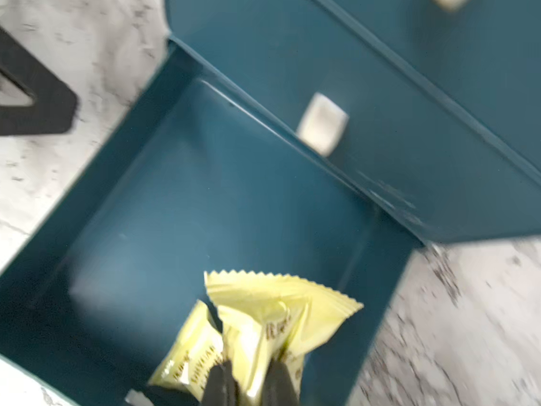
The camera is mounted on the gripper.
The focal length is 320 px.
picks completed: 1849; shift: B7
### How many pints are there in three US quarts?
Six pints

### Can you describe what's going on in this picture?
A gripper is holding a crinkly yellow wrapper at an open dark teal box. The box sits on a light surface with its lid swung open, and part of a black object shows at the left edge.

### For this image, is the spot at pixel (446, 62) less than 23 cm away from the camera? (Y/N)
Y.

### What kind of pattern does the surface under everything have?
It has a marble pattern, with grey veins on white.

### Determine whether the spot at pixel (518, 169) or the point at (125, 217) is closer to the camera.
The spot at pixel (518, 169).

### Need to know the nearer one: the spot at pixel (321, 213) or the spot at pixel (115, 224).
The spot at pixel (115, 224).

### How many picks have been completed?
1849 picks have been completed.

